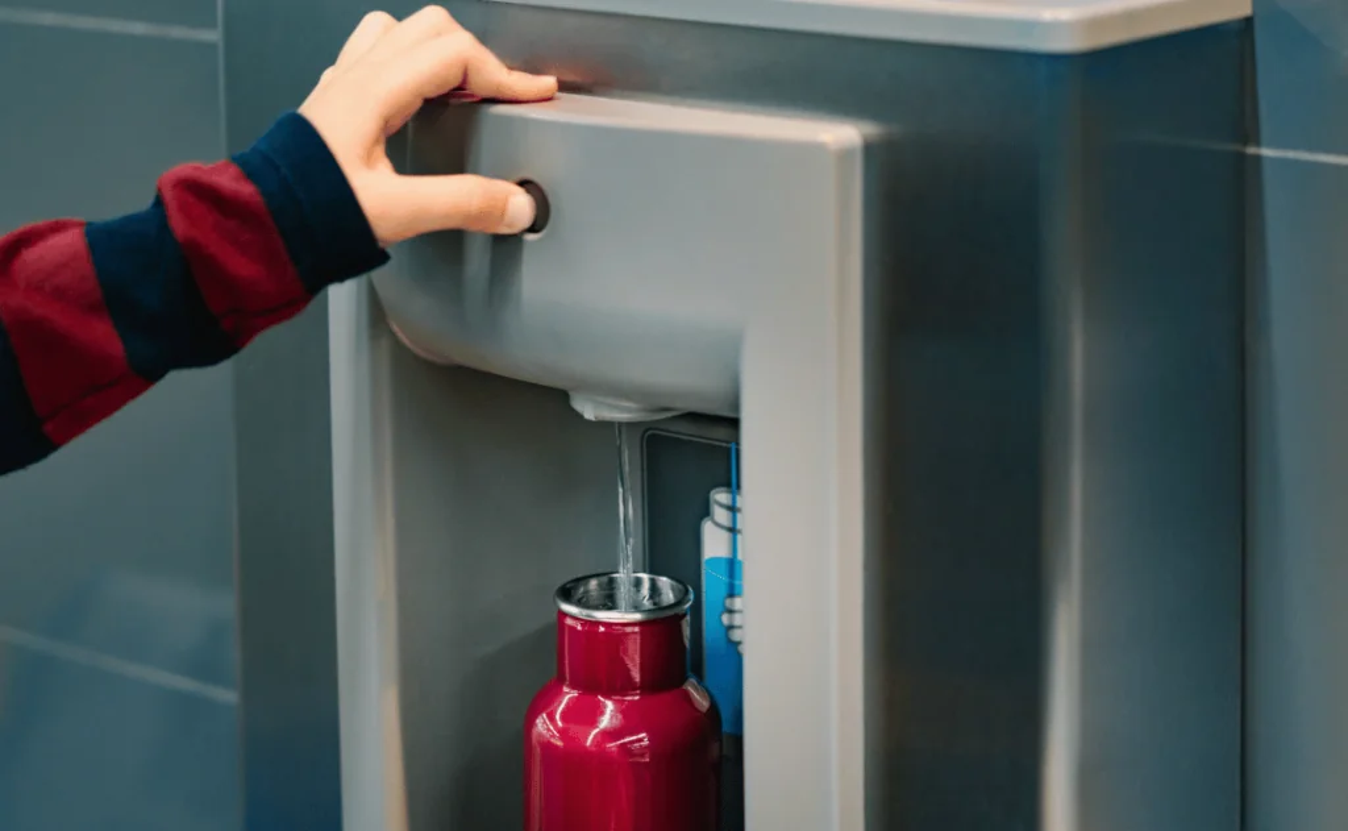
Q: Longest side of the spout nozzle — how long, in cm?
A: 4.3 centimetres.
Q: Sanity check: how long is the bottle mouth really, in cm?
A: 5.6 centimetres.
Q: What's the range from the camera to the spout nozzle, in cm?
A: 115.0 centimetres.
